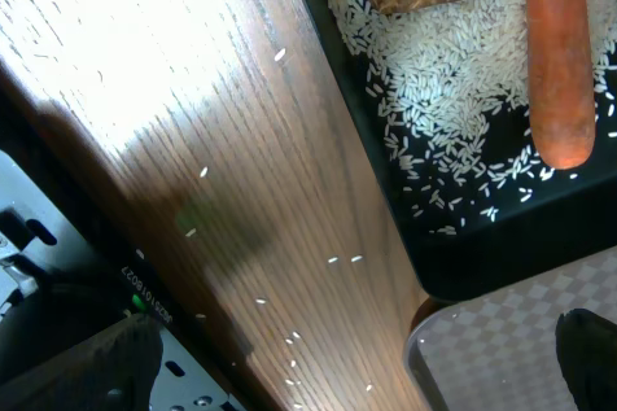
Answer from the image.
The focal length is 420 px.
In the tool frame, the carrot near [561, 110] is offset from the fingertips by 3.6 inches to the right, 0.7 inches up and 4.5 inches forward.
The sideways correction needed to align the end effector with the black tray near [551, 230] is 4.4 inches to the right.
The gripper's remaining advance to be level with the black tray near [551, 230] is 5.4 inches.
